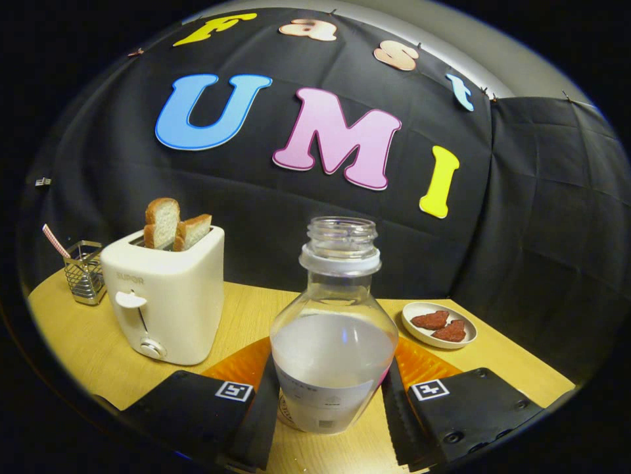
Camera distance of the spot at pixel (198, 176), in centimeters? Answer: 46.6 cm
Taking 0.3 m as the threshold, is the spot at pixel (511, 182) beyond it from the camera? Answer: Yes
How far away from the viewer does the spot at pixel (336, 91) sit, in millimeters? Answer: 504 mm
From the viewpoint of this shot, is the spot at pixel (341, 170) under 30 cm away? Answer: No
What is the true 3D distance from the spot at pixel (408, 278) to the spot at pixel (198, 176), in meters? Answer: 0.764 m
